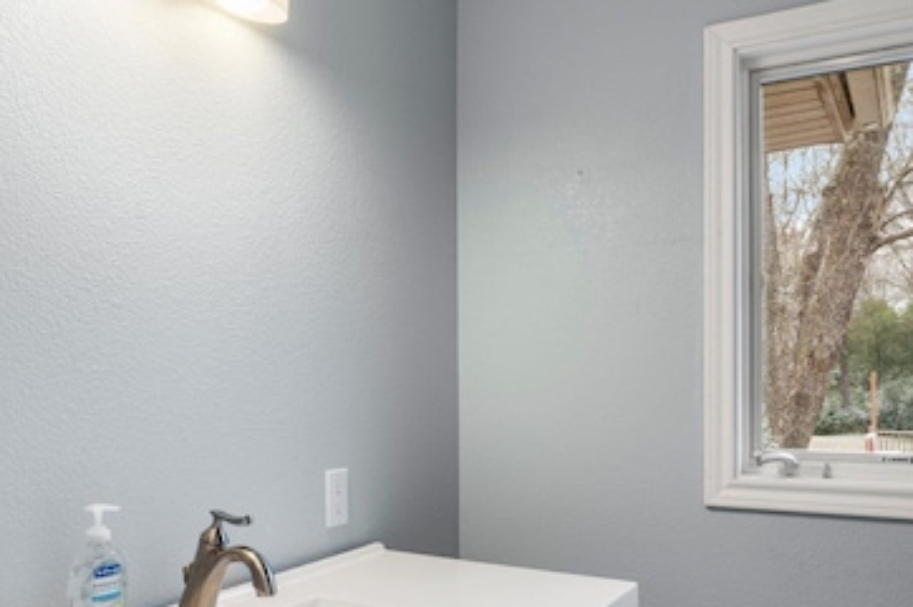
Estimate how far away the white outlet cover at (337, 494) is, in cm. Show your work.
Endpoints: (336, 467), (336, 528)
Real span ≈ 12.1 cm
Span in the image = 528 - 467 = 61 px
Focal length ≈ 830 px
Distance = focal length · real span / span in the image = 830 · 12.1 / 61 = 164.6 cm
